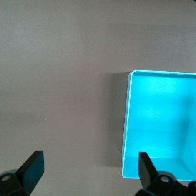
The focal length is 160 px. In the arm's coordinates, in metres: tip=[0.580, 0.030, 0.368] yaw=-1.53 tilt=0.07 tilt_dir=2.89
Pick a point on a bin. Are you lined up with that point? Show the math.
Bin: pixel (169, 120)
Where the gripper would land: (100, 95)
Offset right in the picture ~ 0.220 m
Offset up in the picture ~ -0.084 m
Picture right, in the arm's axes = (cos(yaw), sin(yaw)) = (cos(-1.53), sin(-1.53)) = (0.041, -0.999)
Picture up, in the arm's axes = (-sin(yaw), cos(yaw)) = (0.999, 0.041)
Move = offset right * picture right + offset up * picture up = 0.220 * (0.041, -0.999) + (-0.084) * (0.999, 0.041) = (-0.075, -0.223) m
Goal = tip + move = (0.580, 0.030) + (-0.075, -0.223) = (0.505, -0.193) m
Distance to move = sqrt((-0.075)**2 + (-0.223)**2) = 0.235 m
Lined up (within 0.02 m)? 0.235 >= 0.02, so no
